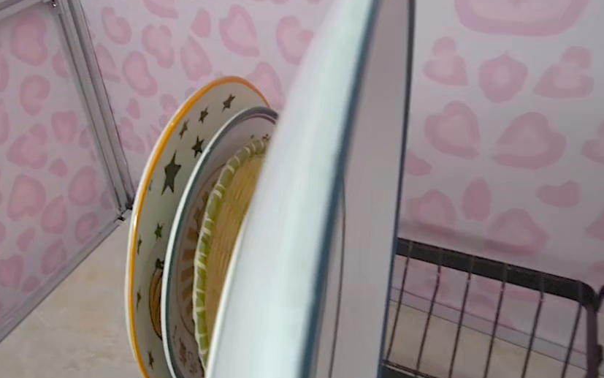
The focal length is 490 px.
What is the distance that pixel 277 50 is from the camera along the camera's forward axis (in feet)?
2.05

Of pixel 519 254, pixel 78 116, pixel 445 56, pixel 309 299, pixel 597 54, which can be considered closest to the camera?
pixel 309 299

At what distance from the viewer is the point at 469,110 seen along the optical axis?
568mm

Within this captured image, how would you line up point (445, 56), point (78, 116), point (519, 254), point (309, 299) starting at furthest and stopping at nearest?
point (78, 116) > point (519, 254) > point (445, 56) > point (309, 299)

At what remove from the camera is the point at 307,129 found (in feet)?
0.24

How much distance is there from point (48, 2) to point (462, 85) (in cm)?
58.7

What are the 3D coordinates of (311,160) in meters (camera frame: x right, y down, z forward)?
(0.001, -0.004, 0.071)

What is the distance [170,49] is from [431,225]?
1.378 ft

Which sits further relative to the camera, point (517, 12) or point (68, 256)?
point (68, 256)

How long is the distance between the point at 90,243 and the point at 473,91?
681 millimetres

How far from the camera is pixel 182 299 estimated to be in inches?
11.28

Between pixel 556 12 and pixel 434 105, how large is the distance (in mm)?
136

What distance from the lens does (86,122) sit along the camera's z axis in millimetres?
816

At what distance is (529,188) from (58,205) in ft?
2.29

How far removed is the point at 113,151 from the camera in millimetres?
855

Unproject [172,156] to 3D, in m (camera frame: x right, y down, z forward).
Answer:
(-0.079, -0.019, 0.290)

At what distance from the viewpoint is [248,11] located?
1.997 feet

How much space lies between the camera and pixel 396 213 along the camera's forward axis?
7.63 inches

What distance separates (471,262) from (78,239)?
27.56 inches

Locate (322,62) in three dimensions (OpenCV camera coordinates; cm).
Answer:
(0.2, -1.8, 7.8)

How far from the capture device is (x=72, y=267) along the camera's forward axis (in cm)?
79.2

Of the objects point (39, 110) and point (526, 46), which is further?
point (39, 110)

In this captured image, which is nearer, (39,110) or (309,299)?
(309,299)
